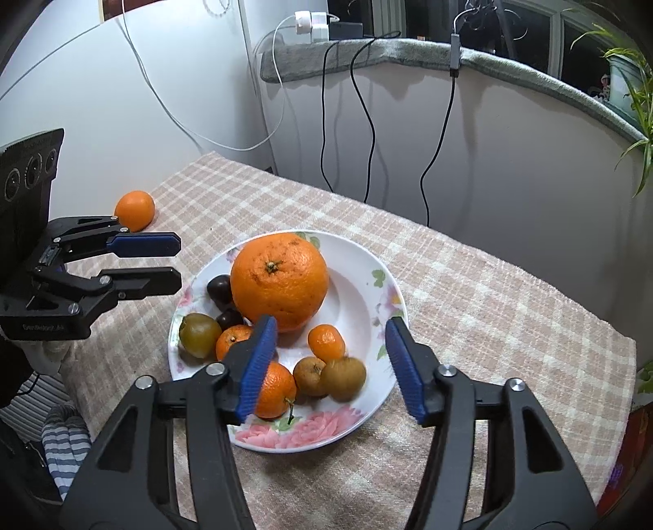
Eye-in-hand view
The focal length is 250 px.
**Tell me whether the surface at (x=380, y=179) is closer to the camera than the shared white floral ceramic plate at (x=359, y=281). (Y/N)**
N.

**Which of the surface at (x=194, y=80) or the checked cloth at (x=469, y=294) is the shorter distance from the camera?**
The checked cloth at (x=469, y=294).

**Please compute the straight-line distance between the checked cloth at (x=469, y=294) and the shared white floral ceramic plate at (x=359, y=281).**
4.1 inches.

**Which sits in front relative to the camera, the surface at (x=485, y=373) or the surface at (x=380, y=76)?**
The surface at (x=485, y=373).

